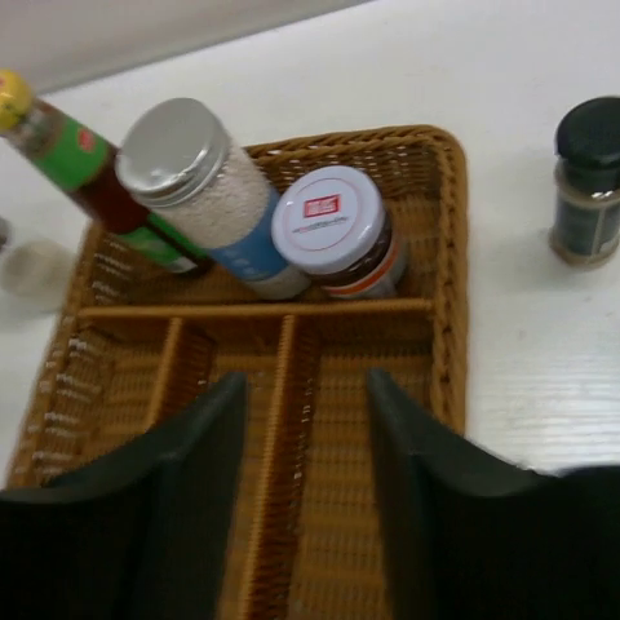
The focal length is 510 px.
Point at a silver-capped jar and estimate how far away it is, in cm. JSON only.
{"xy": [181, 167], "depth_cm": 24.6}
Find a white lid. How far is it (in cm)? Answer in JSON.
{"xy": [327, 222], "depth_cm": 26.8}
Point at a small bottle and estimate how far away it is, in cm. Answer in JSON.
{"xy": [69, 154], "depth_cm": 28.8}
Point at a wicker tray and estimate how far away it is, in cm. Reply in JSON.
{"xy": [144, 336], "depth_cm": 38.9}
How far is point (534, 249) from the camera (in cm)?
33.1
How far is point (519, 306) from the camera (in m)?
0.320
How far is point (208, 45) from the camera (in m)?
0.549
